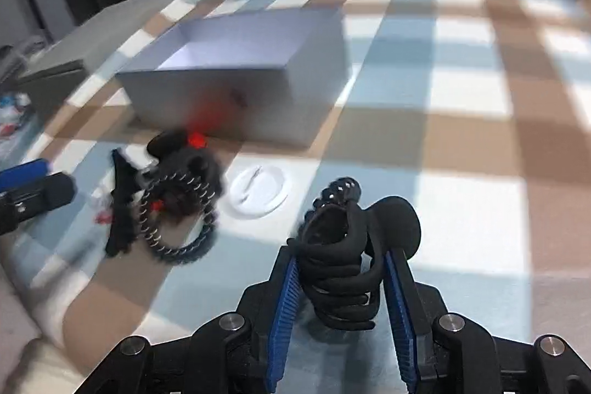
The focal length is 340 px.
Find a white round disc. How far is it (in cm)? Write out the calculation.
Pixel: (258, 191)
Edges: (223, 199), (289, 184)
Apparent size = √((289 − 223)² + (199 − 184)²) = 68 px
True size ≈ 4.3 cm
Depth = focal length × true size / apparent size = 340 × 4.3 / 68 = 21.5 cm
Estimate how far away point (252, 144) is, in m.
0.242
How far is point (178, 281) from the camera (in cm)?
16.7
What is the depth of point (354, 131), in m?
0.235
